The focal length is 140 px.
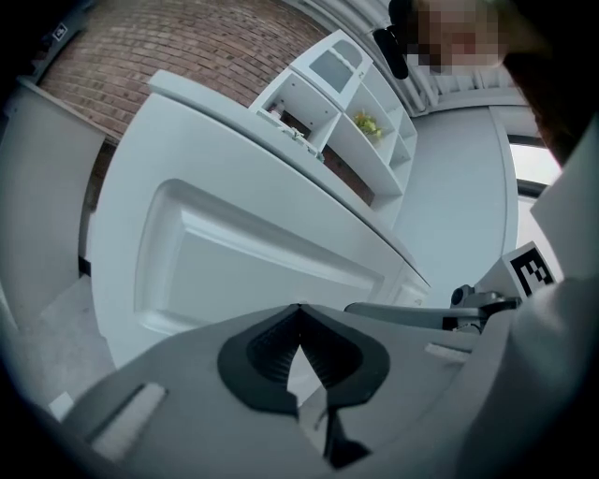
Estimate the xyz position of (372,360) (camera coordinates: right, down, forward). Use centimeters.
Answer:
(2.9, 4.9, 4.1)

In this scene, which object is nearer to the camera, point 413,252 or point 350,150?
point 350,150

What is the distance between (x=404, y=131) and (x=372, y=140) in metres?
0.502

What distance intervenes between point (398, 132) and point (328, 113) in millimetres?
575

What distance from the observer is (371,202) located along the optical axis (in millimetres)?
1129

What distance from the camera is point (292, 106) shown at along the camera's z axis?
54.3cm

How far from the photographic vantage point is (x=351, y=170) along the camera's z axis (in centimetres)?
97.6

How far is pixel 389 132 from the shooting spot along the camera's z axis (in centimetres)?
71.8

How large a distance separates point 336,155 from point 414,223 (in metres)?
0.869

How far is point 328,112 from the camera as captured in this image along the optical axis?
508 millimetres

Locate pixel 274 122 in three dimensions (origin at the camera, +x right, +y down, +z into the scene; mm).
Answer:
(-82, -382, 394)

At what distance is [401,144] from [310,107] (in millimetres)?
719

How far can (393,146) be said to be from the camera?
2.302 ft

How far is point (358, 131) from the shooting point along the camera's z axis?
55.8cm

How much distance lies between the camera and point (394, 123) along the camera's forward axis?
71.9cm

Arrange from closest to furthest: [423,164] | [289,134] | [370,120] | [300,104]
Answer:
[289,134] < [300,104] < [370,120] < [423,164]

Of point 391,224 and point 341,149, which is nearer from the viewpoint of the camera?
point 341,149
